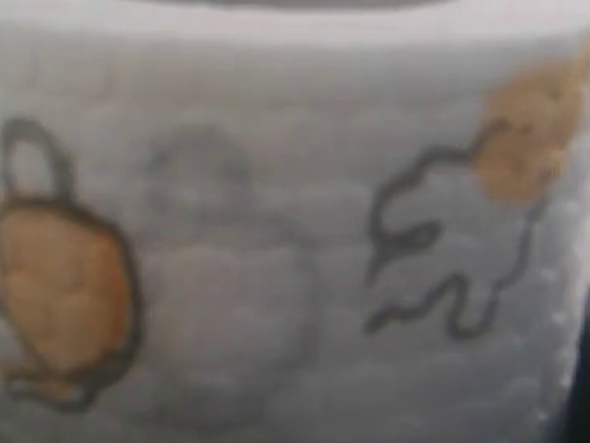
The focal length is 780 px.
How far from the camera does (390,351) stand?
6.8 centimetres

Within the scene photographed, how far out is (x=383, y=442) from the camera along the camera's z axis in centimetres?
6.8

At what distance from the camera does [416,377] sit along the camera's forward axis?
0.229ft

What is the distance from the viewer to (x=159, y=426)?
0.07 meters

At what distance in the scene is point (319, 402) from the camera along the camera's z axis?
2.62 inches

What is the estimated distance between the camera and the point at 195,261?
62mm

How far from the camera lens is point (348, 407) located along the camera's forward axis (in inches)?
2.65

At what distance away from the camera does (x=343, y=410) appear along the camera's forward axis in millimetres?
67
